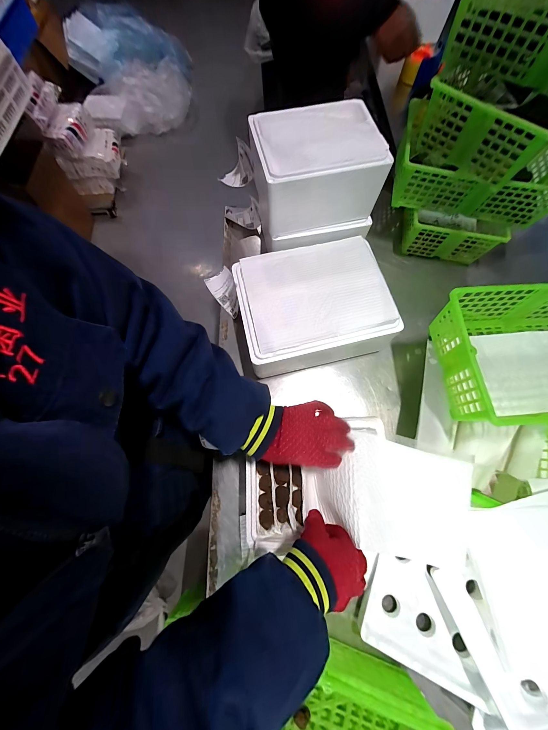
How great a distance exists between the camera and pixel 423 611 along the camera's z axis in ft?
1.410

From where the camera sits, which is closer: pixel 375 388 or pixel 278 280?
pixel 278 280

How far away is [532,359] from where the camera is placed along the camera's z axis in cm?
45.5

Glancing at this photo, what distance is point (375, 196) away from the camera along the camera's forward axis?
0.496 m

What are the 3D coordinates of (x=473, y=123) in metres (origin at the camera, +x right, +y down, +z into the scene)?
(0.331, -0.400, 0.409)

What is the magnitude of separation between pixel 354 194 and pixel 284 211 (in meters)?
0.138

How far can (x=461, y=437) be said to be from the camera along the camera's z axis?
0.455 metres

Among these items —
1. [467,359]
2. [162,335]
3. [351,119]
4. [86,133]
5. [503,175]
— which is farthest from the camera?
[86,133]

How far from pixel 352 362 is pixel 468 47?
55.1cm

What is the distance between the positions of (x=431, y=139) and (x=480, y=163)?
0.101 m

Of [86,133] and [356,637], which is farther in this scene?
[86,133]

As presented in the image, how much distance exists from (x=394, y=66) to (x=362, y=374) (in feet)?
4.038

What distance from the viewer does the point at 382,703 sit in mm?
332

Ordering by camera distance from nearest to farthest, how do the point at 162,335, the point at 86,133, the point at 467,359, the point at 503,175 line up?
1. the point at 162,335
2. the point at 467,359
3. the point at 503,175
4. the point at 86,133

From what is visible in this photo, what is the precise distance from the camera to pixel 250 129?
0.496 metres

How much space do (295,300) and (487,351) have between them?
360 millimetres

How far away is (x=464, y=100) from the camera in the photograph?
0.405 metres

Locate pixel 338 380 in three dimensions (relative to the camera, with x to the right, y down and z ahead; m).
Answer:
(0.147, 0.034, 0.581)

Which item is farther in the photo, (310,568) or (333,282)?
(333,282)

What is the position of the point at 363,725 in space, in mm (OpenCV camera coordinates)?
(136, 537, 396)

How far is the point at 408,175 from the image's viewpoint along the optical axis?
0.515 m

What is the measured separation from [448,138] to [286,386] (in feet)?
1.844

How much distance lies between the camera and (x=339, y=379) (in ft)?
1.908
